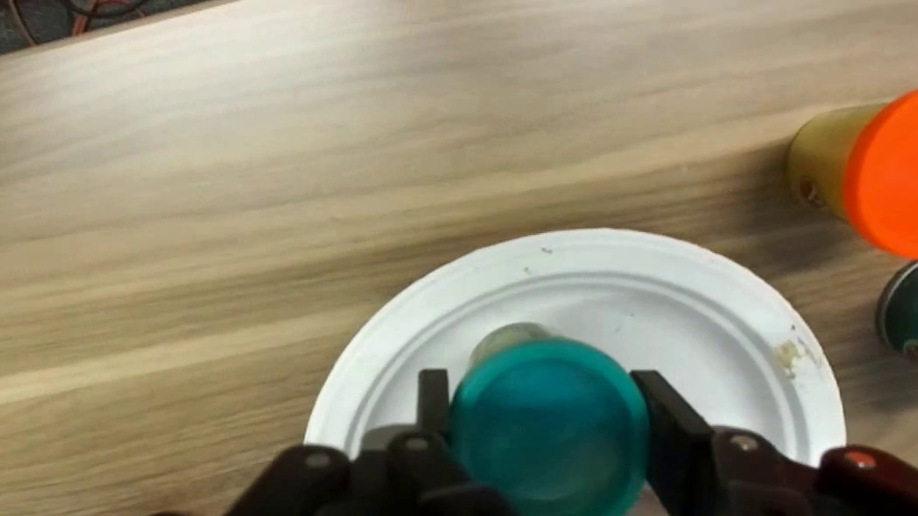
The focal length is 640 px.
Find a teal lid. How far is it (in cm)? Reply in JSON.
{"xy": [547, 425], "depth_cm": 16.0}
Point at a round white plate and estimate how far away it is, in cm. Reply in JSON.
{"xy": [629, 291], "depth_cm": 24.6}
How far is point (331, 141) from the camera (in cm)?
24.2
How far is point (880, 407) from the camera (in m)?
0.270
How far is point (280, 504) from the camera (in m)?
0.105
